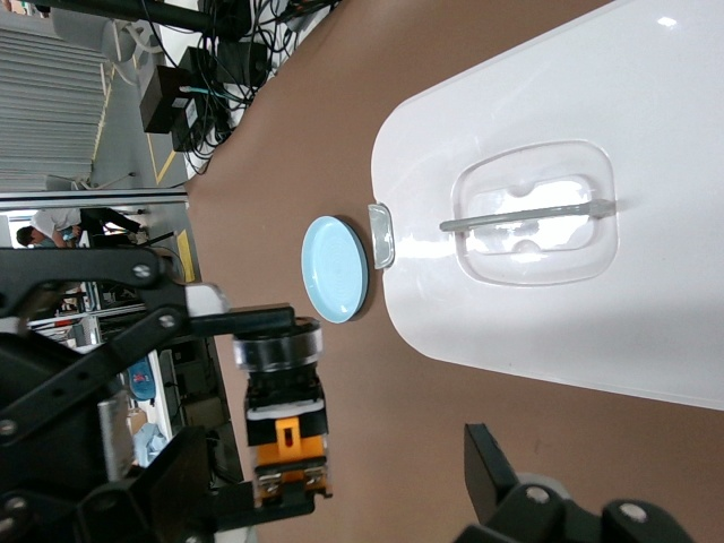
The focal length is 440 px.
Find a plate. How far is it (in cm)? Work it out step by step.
Location: (333, 253)
Edge pixels: (334, 218), (334, 322)
Span in pixels = 322 − 218 = 104 px
Actual span ≈ 18.4 cm
Depth = focal length × actual span ÷ span in pixels = 440 × 18.4 ÷ 104 = 77.8 cm
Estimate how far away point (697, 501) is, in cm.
38.0
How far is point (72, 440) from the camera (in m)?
0.18
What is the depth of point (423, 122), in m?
0.37
